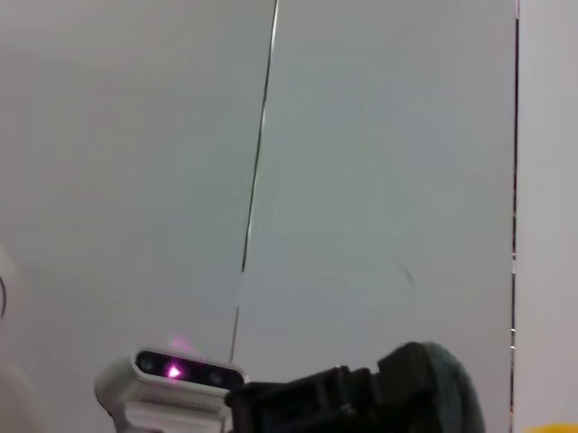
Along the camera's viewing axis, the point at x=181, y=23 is 70.0cm out.
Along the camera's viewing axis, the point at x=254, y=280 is 69.6cm out.
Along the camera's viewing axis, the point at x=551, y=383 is 69.7cm out.
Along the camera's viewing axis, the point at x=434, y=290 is 75.1cm out.
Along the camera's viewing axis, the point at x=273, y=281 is 70.1cm out.
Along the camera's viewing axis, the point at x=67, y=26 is 65.8cm out.
